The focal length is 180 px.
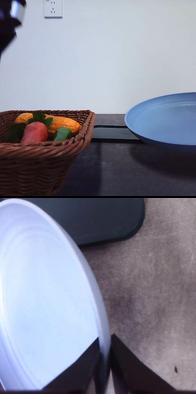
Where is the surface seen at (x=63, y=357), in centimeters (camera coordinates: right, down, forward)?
(-3.0, 5.3, 16.4)

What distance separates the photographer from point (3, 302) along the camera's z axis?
0.218 meters

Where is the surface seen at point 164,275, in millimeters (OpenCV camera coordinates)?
(64, -19, 175)

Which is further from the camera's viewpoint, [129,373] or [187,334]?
[187,334]

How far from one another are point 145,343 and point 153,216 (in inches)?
5.04

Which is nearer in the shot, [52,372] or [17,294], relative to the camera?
[52,372]

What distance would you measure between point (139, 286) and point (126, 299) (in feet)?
0.065

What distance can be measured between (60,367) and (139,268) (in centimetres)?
12.1

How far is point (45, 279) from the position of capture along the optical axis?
0.160 m

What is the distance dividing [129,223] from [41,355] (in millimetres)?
163

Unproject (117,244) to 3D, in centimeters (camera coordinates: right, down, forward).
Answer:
(2.2, -5.7, 20.5)

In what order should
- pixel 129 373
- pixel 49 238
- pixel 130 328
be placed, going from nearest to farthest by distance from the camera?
pixel 129 373, pixel 49 238, pixel 130 328

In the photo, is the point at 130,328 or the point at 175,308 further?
the point at 130,328

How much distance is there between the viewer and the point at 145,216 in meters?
0.190

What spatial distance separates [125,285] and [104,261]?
0.129 ft

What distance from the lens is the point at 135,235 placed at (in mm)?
194

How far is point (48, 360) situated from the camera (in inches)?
7.18

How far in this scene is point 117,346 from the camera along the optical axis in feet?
0.339

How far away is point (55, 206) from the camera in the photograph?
256 millimetres

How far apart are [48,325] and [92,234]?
11.6 centimetres

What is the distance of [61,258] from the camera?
13.6 cm

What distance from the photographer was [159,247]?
0.179 metres

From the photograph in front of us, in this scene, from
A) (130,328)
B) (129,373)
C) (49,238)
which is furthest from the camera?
(130,328)
